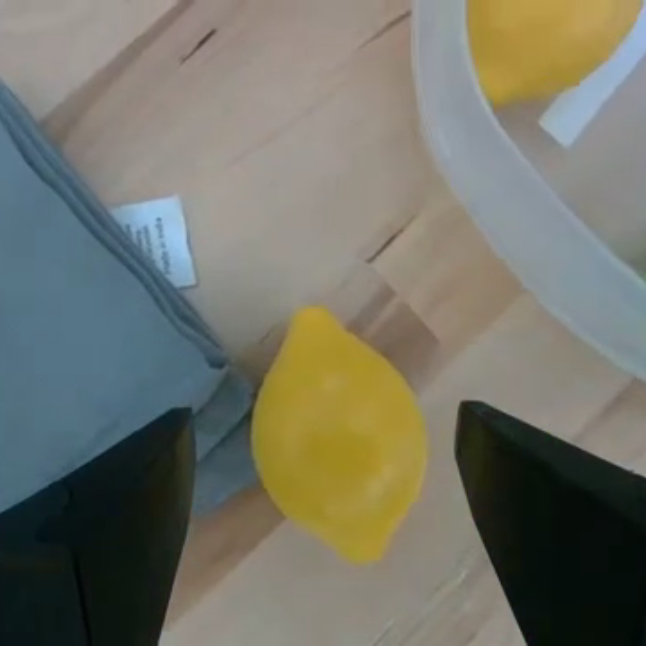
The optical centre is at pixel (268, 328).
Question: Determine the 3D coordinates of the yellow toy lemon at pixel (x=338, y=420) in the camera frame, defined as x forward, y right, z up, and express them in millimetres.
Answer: (131, 16, -21)

